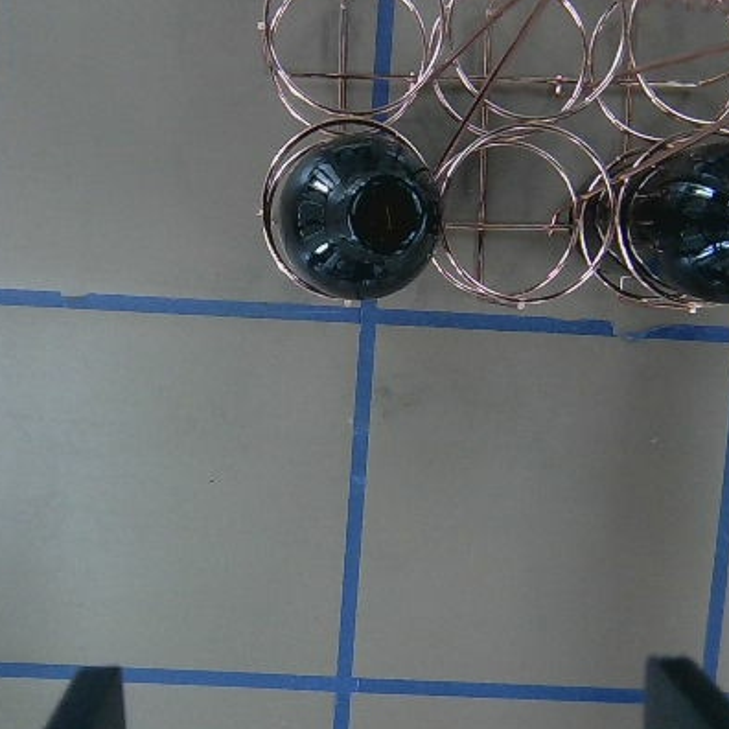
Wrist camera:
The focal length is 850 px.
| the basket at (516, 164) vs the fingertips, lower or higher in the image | higher |
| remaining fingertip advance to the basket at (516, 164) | 14.5 inches |
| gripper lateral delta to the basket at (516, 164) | 4.3 inches right |
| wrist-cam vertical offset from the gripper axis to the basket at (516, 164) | 5.8 inches up |
